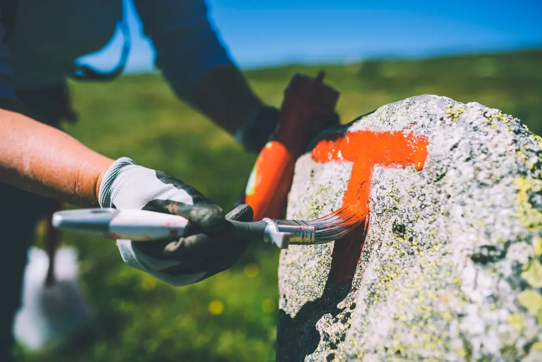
Operator: Depth to the white brush handle at (122, 224), please.
Robot: Around 43.0 centimeters.
Operator: will need to grip the white brush handle at (122, 224), how wide is it
Robot: Around 2.2 centimeters.
Operator: Looking at the picture, what's the actual width of the white work glove at (176, 202)?
Robot: Around 8.5 centimeters.
Operator: What's the span of the metal ferrule at (289, 232) along its longest direction?
Robot: Around 4.5 centimeters.
